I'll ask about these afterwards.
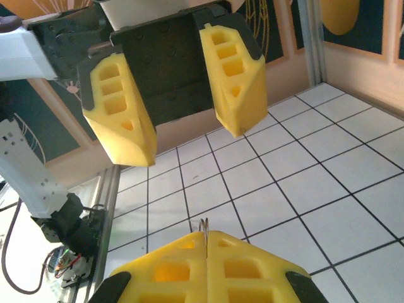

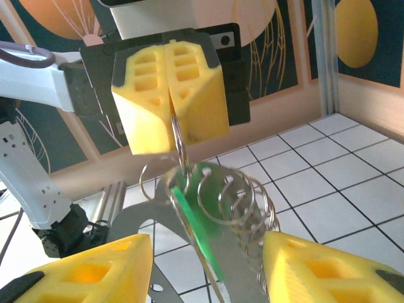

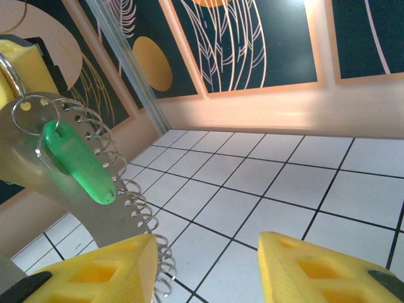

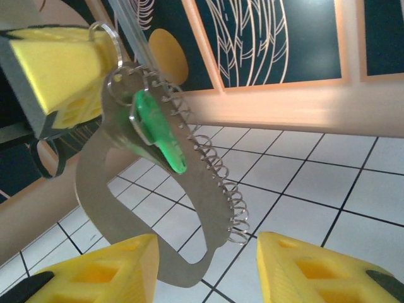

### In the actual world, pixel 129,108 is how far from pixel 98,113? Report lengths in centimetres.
3.7

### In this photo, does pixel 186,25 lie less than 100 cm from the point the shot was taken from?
Yes.

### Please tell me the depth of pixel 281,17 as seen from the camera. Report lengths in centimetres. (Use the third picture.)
47.0

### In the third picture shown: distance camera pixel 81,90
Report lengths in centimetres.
75.7

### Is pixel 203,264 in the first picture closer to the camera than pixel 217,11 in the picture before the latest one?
Yes.

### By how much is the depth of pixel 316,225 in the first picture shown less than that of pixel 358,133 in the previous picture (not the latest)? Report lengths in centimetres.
8.7

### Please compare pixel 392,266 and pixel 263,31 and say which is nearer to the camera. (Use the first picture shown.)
pixel 392,266

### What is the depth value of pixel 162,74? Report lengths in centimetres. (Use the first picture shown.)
16.7

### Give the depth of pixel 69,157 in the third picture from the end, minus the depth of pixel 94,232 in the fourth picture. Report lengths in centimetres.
20.2

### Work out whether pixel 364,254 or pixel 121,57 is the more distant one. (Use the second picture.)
pixel 364,254

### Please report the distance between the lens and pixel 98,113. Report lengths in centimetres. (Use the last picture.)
15.2

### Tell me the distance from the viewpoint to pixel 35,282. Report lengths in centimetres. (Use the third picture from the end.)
6.1

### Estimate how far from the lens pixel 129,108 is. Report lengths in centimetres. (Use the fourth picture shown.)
12.6

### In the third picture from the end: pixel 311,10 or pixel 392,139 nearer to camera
pixel 392,139

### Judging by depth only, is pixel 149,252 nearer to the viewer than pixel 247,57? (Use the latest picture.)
Yes.

